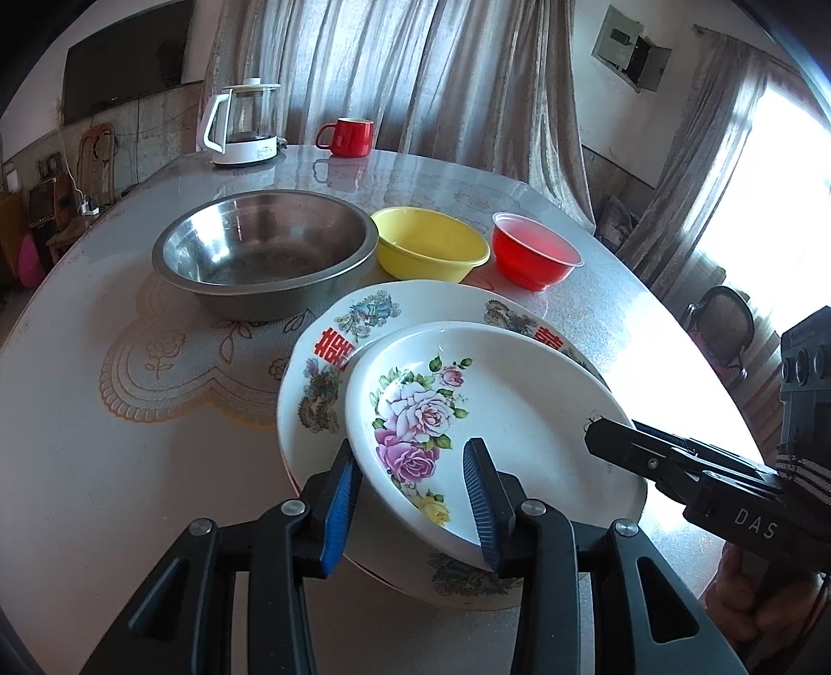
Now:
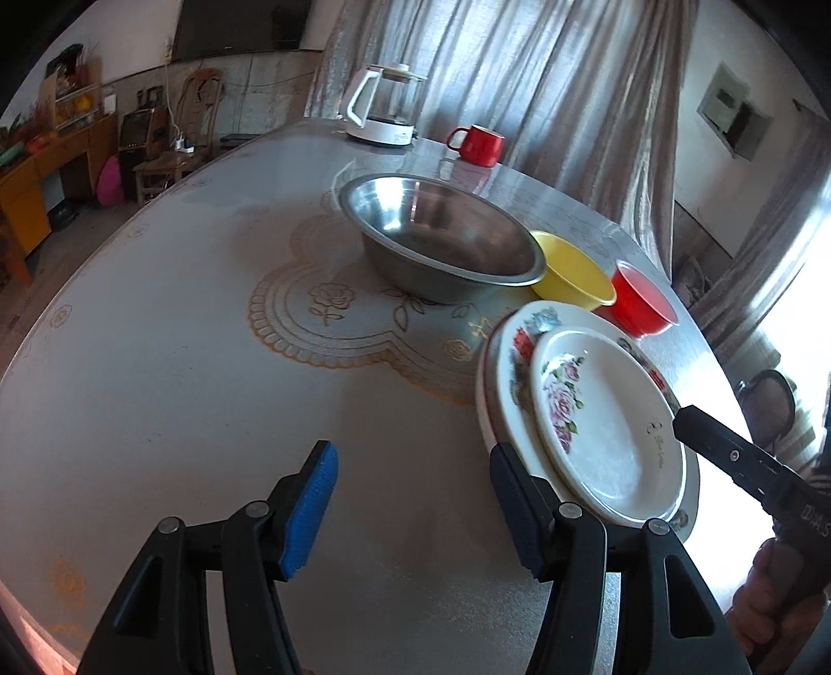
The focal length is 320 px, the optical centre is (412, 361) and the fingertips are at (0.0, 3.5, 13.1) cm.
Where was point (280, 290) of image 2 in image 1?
[123, 353]
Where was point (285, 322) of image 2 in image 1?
[126, 385]
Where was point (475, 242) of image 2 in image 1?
[307, 241]
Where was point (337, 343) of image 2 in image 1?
[166, 394]
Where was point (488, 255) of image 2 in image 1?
[324, 250]
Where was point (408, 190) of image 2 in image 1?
[227, 213]
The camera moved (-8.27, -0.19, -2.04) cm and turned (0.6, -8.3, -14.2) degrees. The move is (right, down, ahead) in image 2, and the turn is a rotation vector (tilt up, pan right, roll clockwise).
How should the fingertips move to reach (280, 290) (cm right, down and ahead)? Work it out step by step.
Same point in image 1: (123, 353)
Lens distortion: too large to triangulate
Depth ≈ 20.8 cm
Right of the camera ≈ -9.3 cm
Down from the camera ≈ -5.0 cm
From the fingertips = (right, down, depth) − fingertips = (-9.3, -5.0, 20.8) − (0.0, 3.5, 13.1) = (-9.3, -8.5, 7.7) cm
Between the fingers? no
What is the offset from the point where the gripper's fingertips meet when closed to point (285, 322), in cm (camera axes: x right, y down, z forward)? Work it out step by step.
Same point in image 1: (126, 385)
Lens distortion: too large to triangulate
Depth ≈ 19.2 cm
Right of the camera ≈ -8.1 cm
Down from the camera ≈ -2.5 cm
From the fingertips = (right, down, depth) − fingertips = (-8.1, -2.5, 19.2) − (0.0, 3.5, 13.1) = (-8.1, -6.0, 6.1) cm
Between the fingers? no
